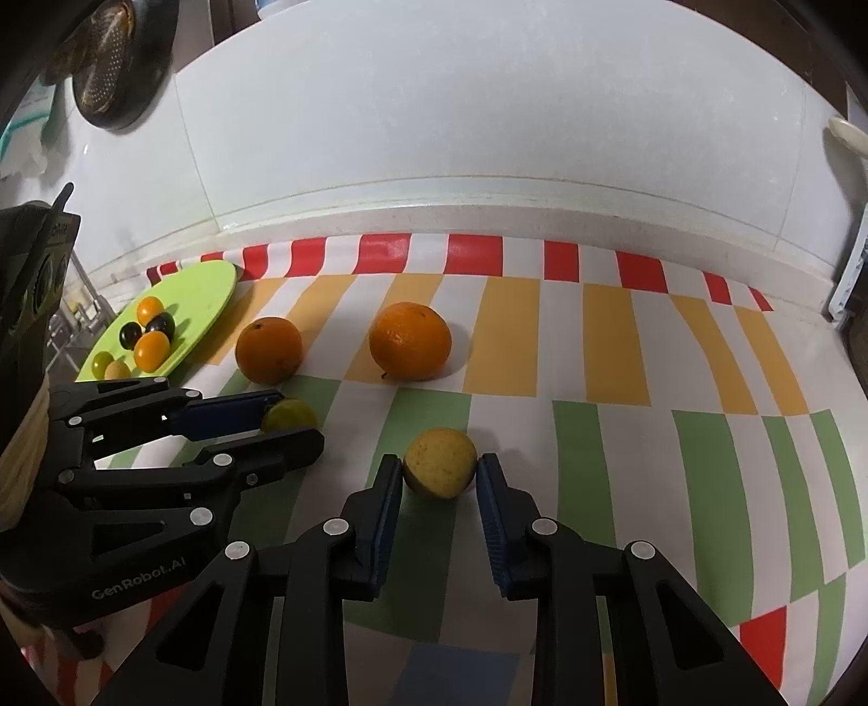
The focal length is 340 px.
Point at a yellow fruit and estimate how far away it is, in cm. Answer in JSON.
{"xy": [441, 462], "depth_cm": 11.1}
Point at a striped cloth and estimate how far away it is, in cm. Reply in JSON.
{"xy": [597, 347], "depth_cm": 17.8}
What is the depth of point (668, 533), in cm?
10.4
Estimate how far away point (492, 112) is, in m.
0.185
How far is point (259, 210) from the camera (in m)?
0.269
